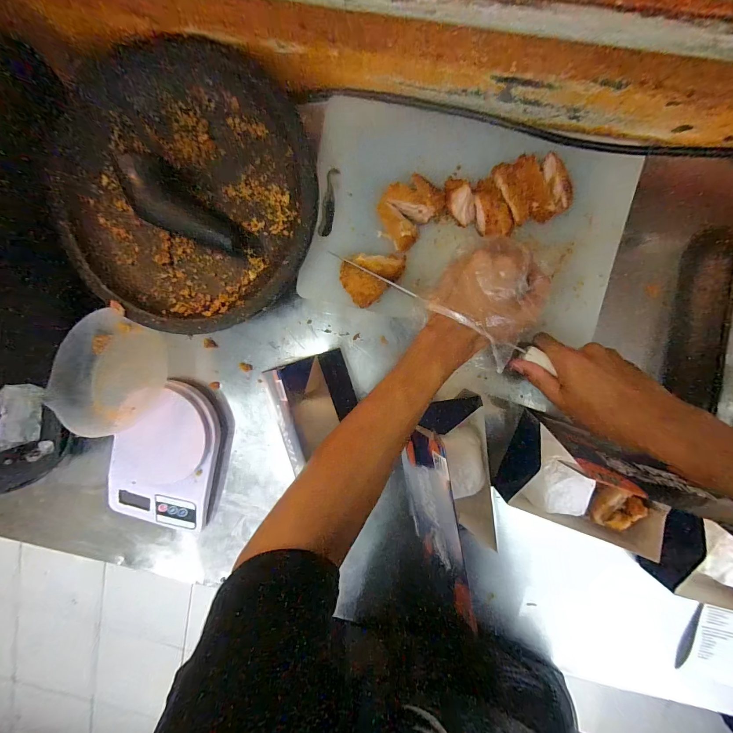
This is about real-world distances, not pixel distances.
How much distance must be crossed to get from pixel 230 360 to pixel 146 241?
16.8cm

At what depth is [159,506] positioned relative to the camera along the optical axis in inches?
18.16

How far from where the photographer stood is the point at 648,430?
281 mm

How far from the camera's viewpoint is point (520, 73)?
0.317 metres

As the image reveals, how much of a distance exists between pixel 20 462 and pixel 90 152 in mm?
371

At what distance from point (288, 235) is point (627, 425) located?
1.234 feet

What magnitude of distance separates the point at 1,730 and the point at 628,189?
2.836 metres

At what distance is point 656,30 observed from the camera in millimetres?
240

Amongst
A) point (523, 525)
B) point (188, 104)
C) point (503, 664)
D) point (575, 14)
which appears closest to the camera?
point (575, 14)

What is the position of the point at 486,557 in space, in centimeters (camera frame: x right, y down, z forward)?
(16.7, 26.6, 47.3)

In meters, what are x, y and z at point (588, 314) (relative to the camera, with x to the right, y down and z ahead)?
(0.253, -0.059, 0.389)

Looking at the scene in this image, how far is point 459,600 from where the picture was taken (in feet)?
1.491

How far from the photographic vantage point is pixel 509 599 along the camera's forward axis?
45.2cm

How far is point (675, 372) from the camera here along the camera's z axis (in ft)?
1.401

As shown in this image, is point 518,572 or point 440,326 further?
point 518,572

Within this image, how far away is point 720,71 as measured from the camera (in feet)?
0.894

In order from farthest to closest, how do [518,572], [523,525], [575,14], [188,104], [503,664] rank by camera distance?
[523,525]
[518,572]
[503,664]
[188,104]
[575,14]

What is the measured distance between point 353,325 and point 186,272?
209mm

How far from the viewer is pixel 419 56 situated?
0.318 meters

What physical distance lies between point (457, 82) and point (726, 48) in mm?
202

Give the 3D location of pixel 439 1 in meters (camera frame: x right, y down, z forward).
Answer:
(0.053, -0.264, 0.246)

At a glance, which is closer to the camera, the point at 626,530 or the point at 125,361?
the point at 626,530
